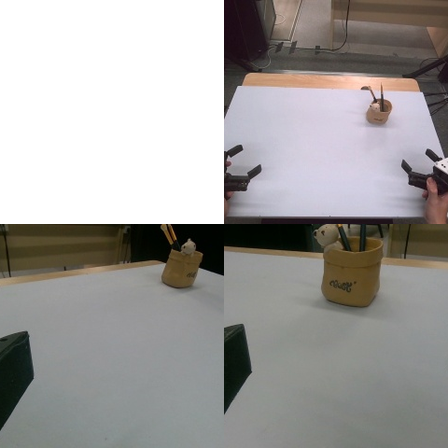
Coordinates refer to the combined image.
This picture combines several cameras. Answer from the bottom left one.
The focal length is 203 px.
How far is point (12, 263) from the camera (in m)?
1.447
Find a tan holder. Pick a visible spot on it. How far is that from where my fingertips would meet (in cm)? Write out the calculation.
Where the fingertips would meet: pixel (129, 347), depth ~ 11.2 cm
Tan holder: pixel (181, 268), depth ~ 45.3 cm
Ahead = object depth - fingertip depth = 45.3 - 11.2 = 34.1 cm
Right of the fingertips ~ 15.0 cm
Down from the fingertips ~ -15.8 cm
Total distance = sqrt(ahead**2 + right**2 + down**2) = sqrt(34.1**2 + 15.0**2 + (-15.8)**2) = 40.5 cm
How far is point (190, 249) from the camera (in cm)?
42.5
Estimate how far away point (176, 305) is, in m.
0.389
